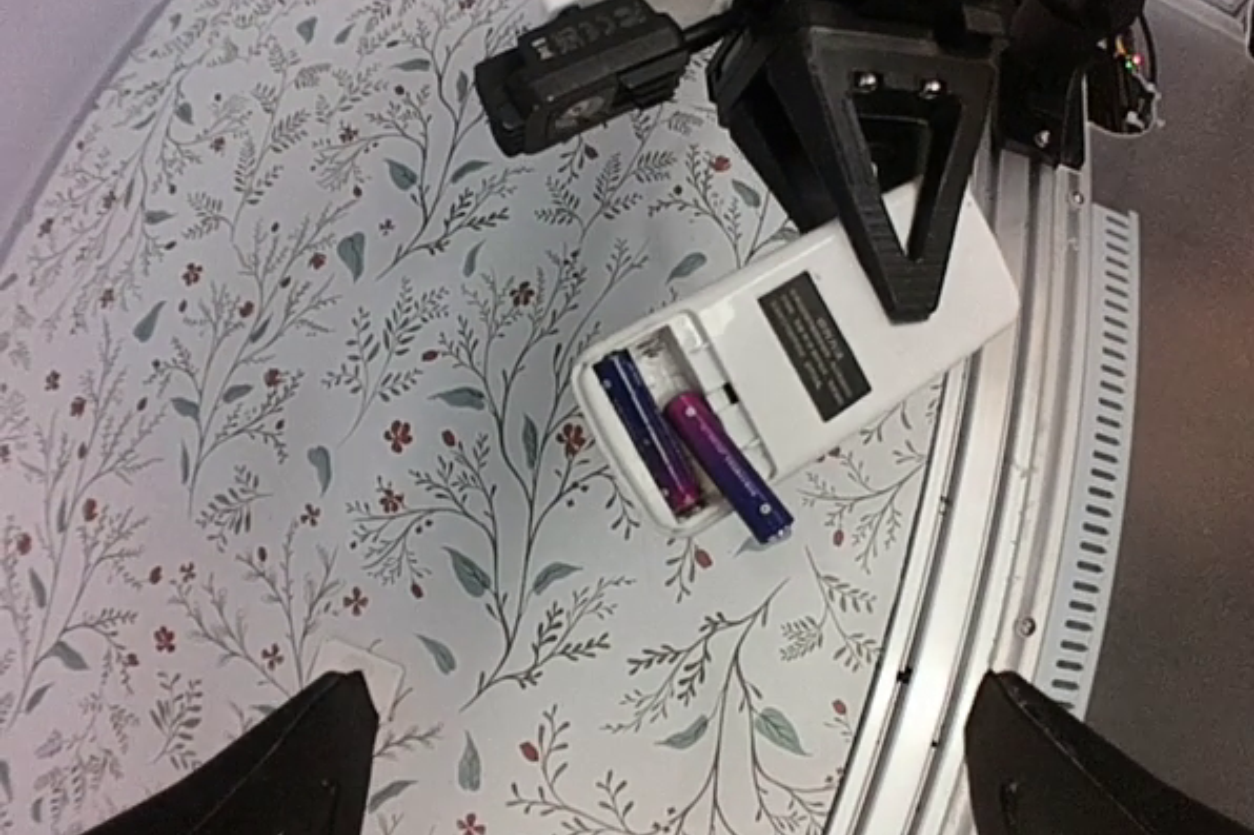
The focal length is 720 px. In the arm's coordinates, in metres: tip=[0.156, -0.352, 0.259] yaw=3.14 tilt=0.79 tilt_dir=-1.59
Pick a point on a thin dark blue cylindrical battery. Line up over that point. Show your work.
Thin dark blue cylindrical battery: pixel (619, 377)
Going straight down, the gripper lands at: (663, 644)
Offset right in the picture ≈ -0.011 m
Offset up in the picture ≈ 0.073 m
Picture right, in the arm's axes = (cos(yaw), sin(yaw)) = (cos(3.14), sin(3.14)) = (-1.000, 0.002)
Picture up, in the arm's axes = (-sin(yaw), cos(yaw)) = (-0.002, -1.000)
Move = offset right × picture right + offset up × picture up = -0.011 × (-1.000, 0.002) + 0.073 × (-0.002, -1.000) = (0.011, -0.073) m
New position = tip + move = (0.156, -0.352) + (0.011, -0.073) = (0.167, -0.425) m
Length of the move = √(0.011² + (-0.073)²) = 0.074 m
Lined up already (within 0.02 m)? 0.074 ≥ 0.02, so no
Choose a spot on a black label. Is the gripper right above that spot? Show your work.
Black label: pixel (811, 337)
Going straight down, the gripper lands at: (663, 644)
Offset right in the picture ≈ 0.038 m
Offset up in the picture ≈ 0.085 m
Picture right, in the arm's axes = (cos(yaw), sin(yaw)) = (cos(3.14), sin(3.14)) = (-1.000, 0.002)
Picture up, in the arm's axes = (-sin(yaw), cos(yaw)) = (-0.002, -1.000)
Move = offset right × picture right + offset up × picture up = 0.038 × (-1.000, 0.002) + 0.085 × (-0.002, -1.000) = (-0.038, -0.085) m
New position = tip + move = (0.156, -0.352) + (-0.038, -0.085) = (0.118, -0.437) m
Length of the move = √((-0.038)² + (-0.085)²) = 0.093 m
Lined up (within 0.02 m)? 0.093 ≥ 0.02, so no
